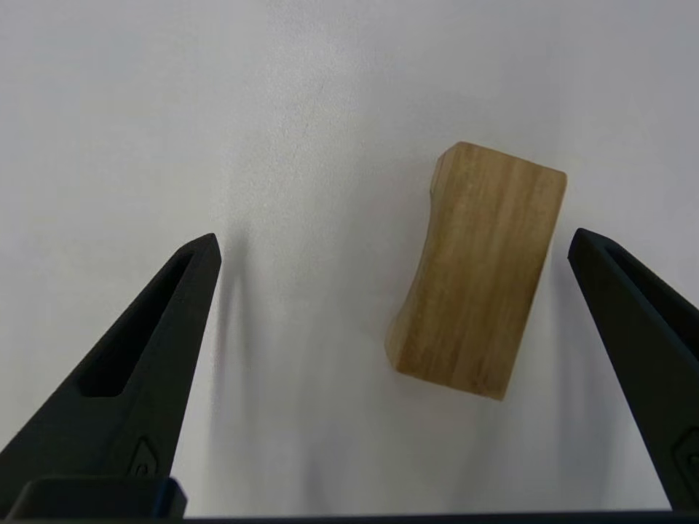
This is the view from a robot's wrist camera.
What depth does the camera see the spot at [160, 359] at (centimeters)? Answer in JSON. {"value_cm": 8.3}
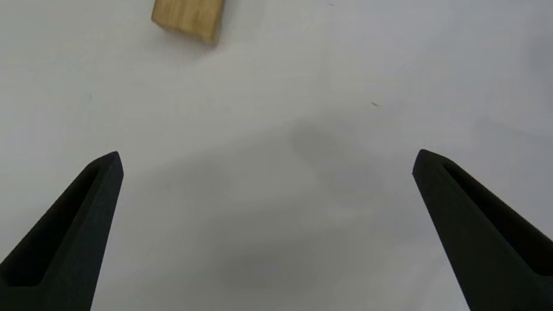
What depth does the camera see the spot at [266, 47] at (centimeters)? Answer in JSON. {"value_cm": 20.4}
